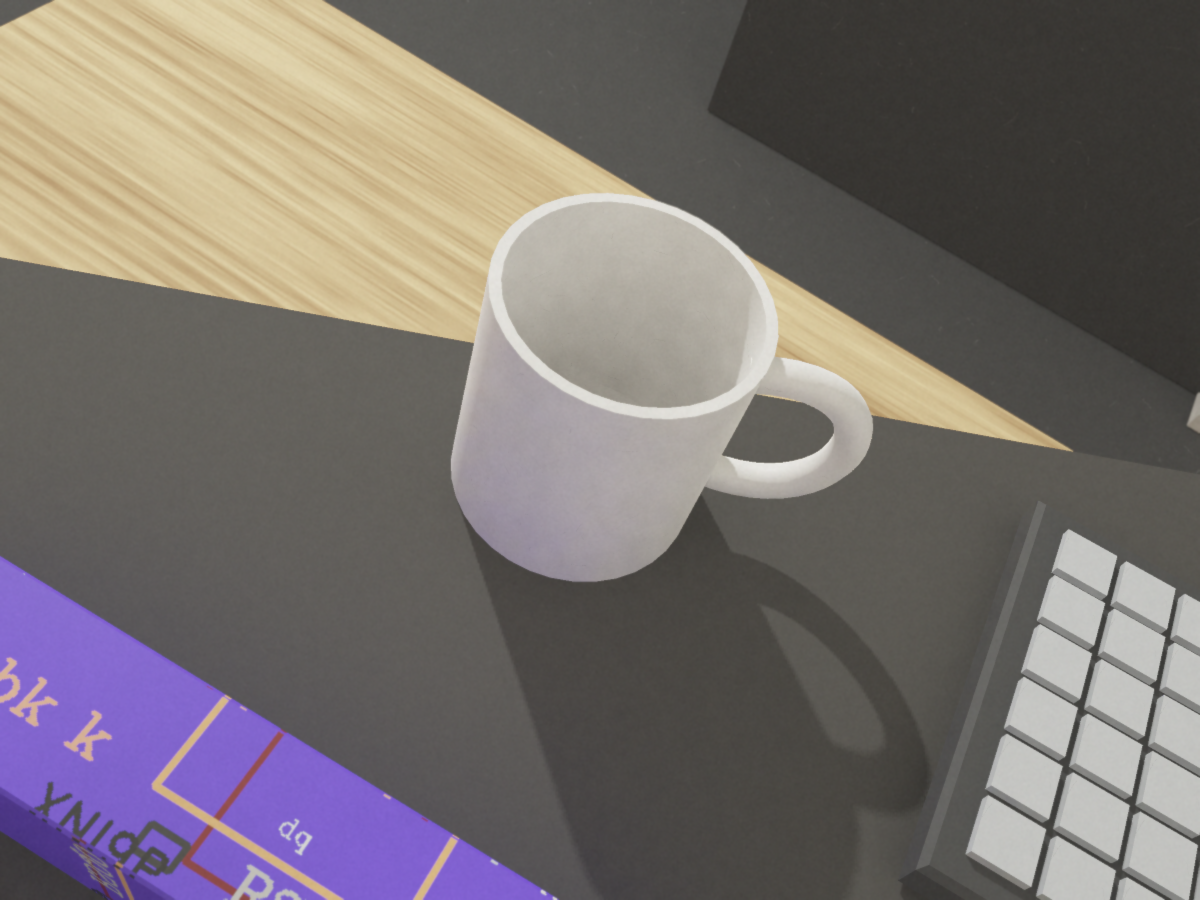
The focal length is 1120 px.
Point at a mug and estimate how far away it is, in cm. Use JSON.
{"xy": [635, 342], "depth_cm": 32.7}
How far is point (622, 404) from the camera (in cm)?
24.8
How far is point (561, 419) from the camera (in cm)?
25.4
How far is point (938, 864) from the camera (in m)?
0.270
